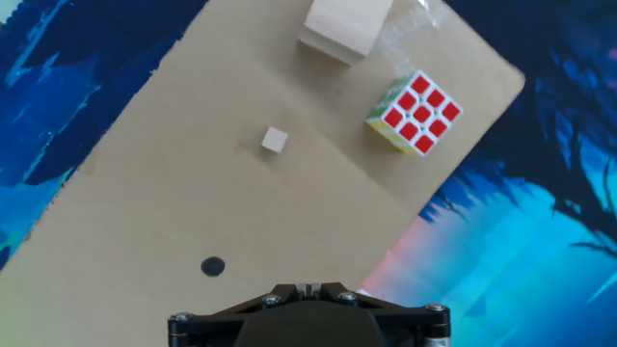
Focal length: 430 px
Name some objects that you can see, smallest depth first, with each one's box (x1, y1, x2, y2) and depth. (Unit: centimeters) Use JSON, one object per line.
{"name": "large wooden block", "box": [299, 0, 392, 66], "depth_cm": 36.4}
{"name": "rubik's cube", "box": [366, 71, 463, 156], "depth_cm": 38.5}
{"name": "small wooden cube", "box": [262, 127, 288, 153], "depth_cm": 40.9}
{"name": "black round disc", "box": [201, 256, 226, 277], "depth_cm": 43.6}

